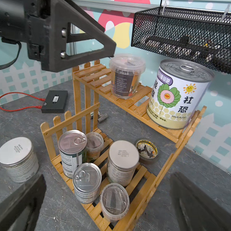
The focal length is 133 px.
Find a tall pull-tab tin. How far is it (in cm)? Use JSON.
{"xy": [72, 149], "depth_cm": 33.9}
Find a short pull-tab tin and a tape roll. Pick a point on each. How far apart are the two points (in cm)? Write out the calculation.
Short pull-tab tin: pixel (87, 180), depth ≈ 34.6 cm
Tape roll: pixel (148, 150), depth ≈ 51.7 cm
Offset across the image ≈ 21.3 cm
Depth offset = 51.7 - 34.6 = 17.1 cm
Total distance = √(offset across the image² + depth offset²) = √(21.3² + 17.1²) = 27.3 cm
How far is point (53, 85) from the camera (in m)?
0.897
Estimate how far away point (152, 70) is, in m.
0.583
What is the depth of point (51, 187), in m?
0.399
